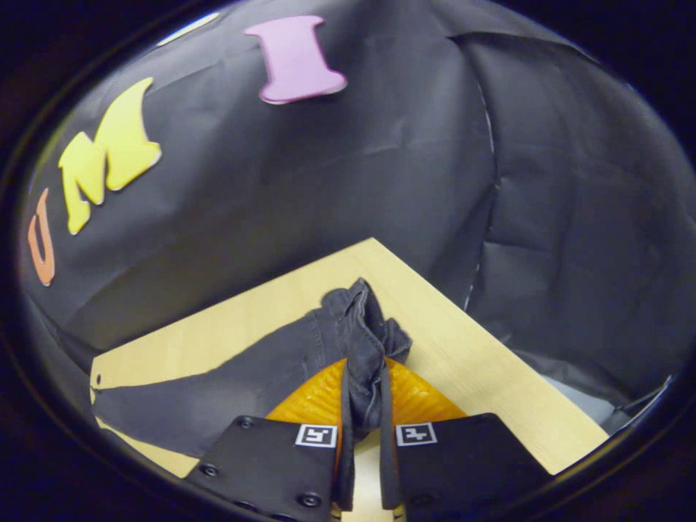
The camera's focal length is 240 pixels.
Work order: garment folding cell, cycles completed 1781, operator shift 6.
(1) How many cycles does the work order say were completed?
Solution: 1781 cycles
(2) distance from camera to the point at [257, 167]?
Solution: 37.0 cm.
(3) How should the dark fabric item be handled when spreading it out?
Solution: Hold it by an edge and pull gently so that it opens out without bunching up.
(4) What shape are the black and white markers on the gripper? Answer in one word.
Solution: Square
(5) Work out how far the point at [201, 291] is from the camera's viewpoint.
Solution: 45.0 cm.
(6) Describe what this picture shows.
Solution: A two-fingered gripper holds a bunched, dark piece of clothing over a pale wooden table, with colourful letters on a black backdrop behind it.
